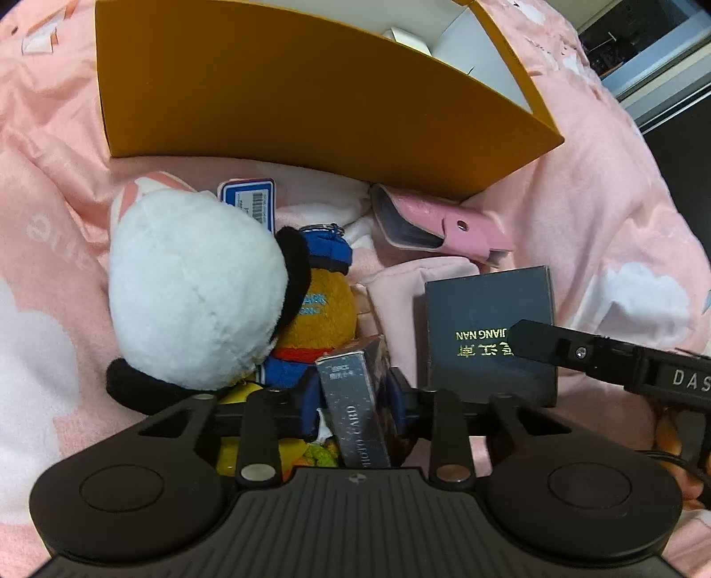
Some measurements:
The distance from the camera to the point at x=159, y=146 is 5.9 in.
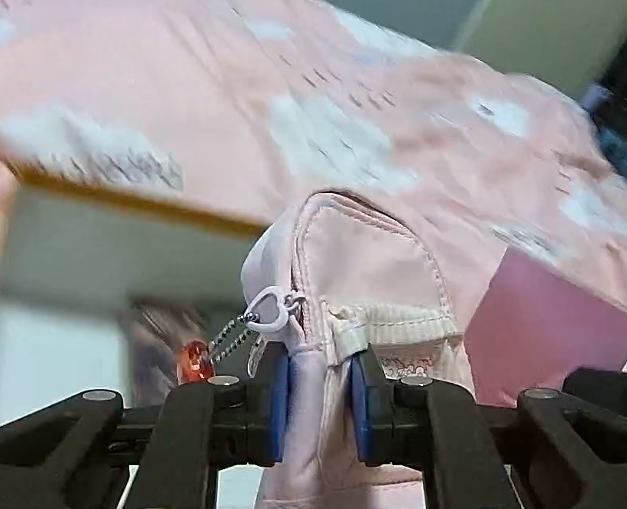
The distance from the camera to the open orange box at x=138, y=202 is 12.6 in.
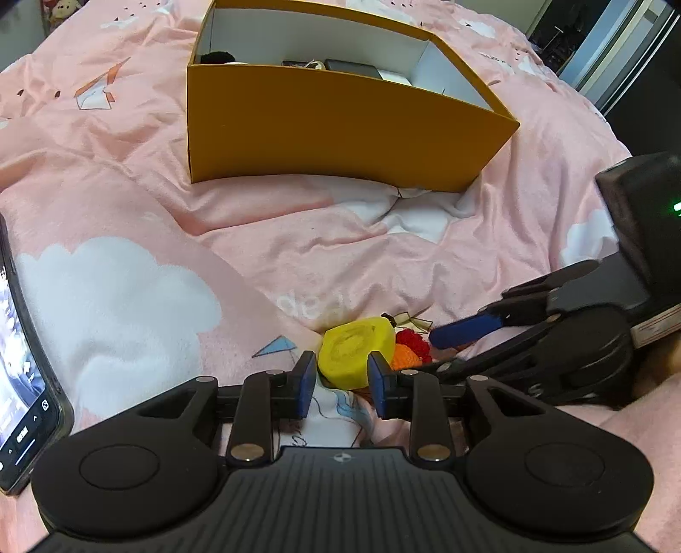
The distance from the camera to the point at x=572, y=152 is 10.1 in.
